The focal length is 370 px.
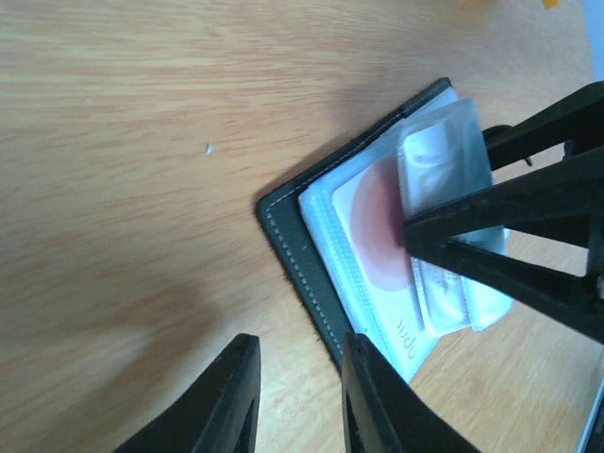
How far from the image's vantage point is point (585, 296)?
11.6 centimetres

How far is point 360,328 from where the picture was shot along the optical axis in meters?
0.137

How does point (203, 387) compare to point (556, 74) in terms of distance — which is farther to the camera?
point (556, 74)

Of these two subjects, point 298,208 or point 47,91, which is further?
point 298,208

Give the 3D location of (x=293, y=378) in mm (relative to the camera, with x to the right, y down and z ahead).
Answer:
(-2, 53, 125)

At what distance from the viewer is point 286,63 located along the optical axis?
135 mm

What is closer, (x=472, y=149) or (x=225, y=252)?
(x=225, y=252)

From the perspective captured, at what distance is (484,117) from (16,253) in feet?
0.853

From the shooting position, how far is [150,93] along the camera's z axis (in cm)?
10.1

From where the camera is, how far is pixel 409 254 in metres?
0.146

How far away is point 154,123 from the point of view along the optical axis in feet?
0.333

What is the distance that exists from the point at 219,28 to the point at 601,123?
13.1 centimetres

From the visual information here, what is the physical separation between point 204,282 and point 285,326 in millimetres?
34

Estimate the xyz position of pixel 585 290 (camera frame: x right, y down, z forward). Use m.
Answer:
(0.091, 0.021, 0.117)

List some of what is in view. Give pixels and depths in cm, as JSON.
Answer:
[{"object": "red disc", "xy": [373, 222], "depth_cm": 13.9}]

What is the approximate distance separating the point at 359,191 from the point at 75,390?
10.2 centimetres

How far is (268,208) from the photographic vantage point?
0.121 meters

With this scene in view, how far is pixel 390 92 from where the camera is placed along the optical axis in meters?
0.176
